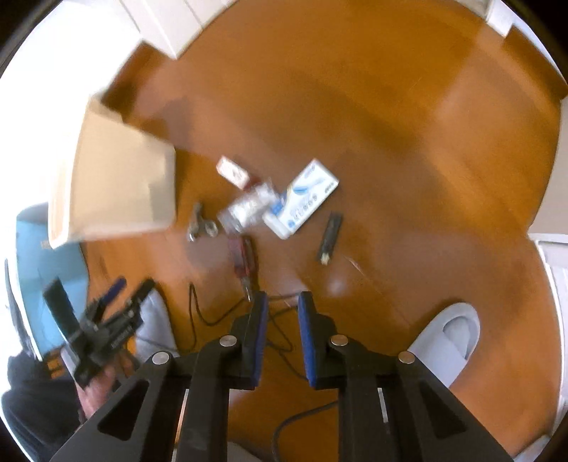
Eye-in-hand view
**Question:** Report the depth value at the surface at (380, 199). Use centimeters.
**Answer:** Close to 31.8cm.

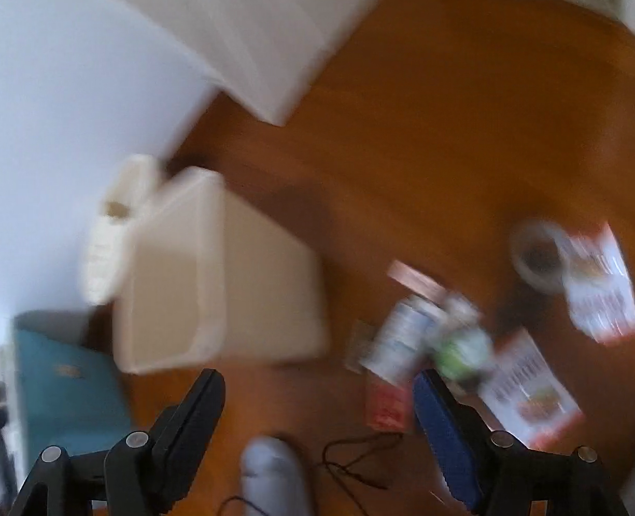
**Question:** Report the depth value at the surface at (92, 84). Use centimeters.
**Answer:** Close to 55.4cm.

